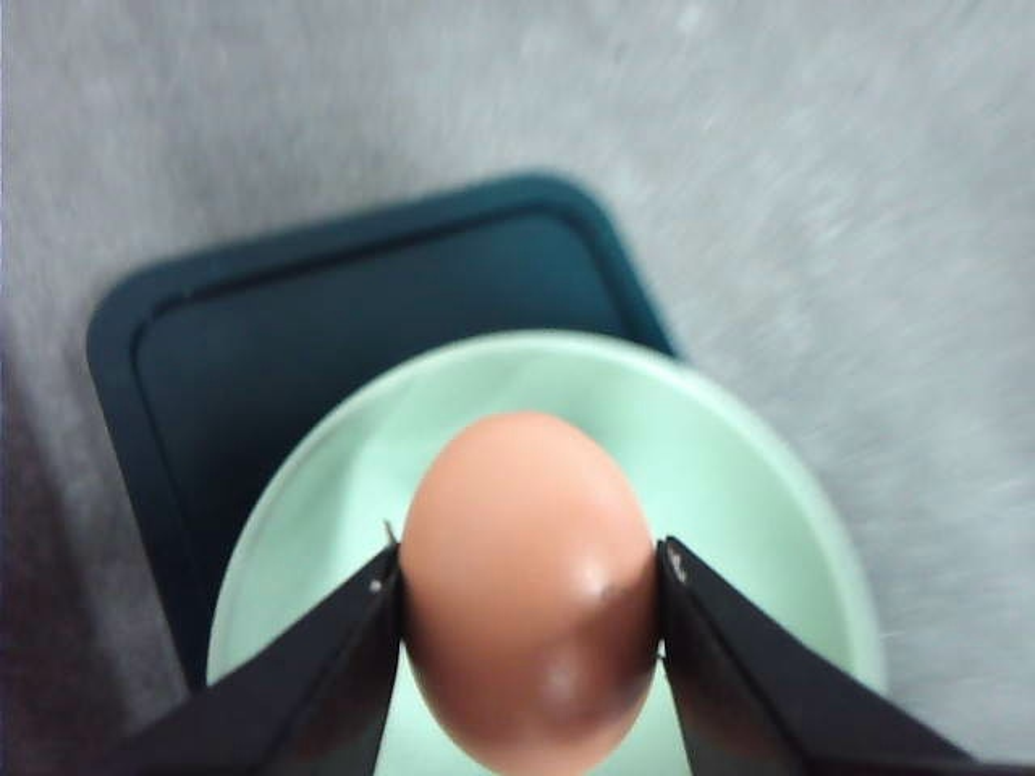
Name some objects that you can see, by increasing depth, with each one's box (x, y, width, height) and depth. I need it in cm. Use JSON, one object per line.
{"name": "light green bowl", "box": [207, 331, 678, 445], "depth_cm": 18.9}
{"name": "dark blue tray", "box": [87, 178, 586, 509], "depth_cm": 21.0}

